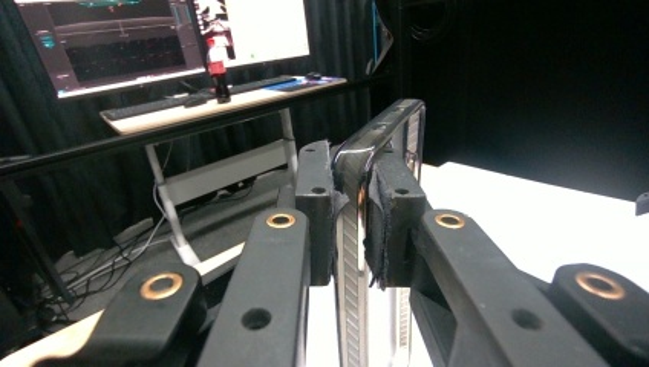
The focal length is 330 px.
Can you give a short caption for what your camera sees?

Gripper holding a thin metallic-edged object

which is deeper pixel (x=187, y=116) or pixel (x=337, y=58)

pixel (x=337, y=58)

Hey, which is nearer the camera, pixel (x=268, y=86) or the point at (x=218, y=64)?

the point at (x=218, y=64)

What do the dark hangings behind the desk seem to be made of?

Fabric

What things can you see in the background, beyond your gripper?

Monitors, desk, keyboard, red figurine, cables, dark curtains

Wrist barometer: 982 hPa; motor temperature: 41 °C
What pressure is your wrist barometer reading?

982 hPa

